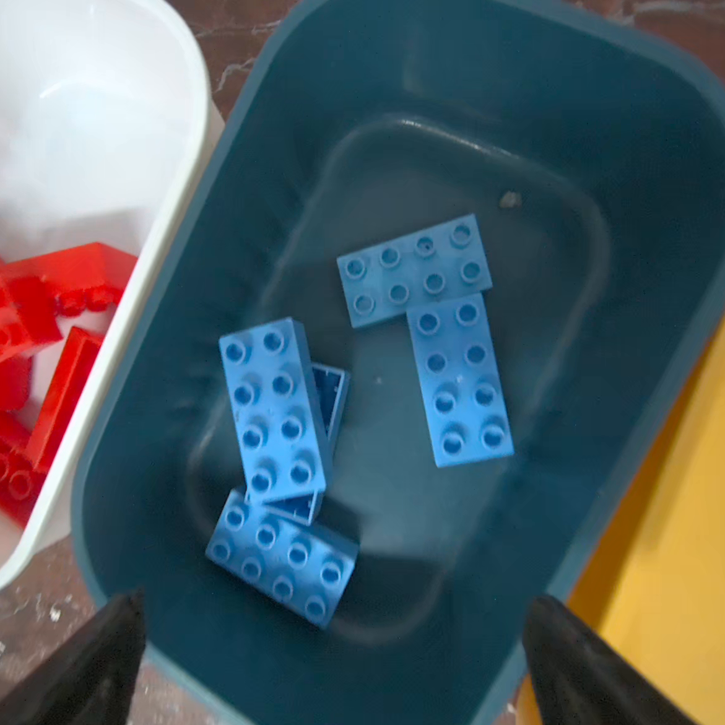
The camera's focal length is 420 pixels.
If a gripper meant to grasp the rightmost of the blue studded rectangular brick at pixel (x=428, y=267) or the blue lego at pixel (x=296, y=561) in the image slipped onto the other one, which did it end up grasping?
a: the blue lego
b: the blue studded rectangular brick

a

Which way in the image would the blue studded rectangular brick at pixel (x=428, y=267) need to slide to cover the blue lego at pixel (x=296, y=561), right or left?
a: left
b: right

a

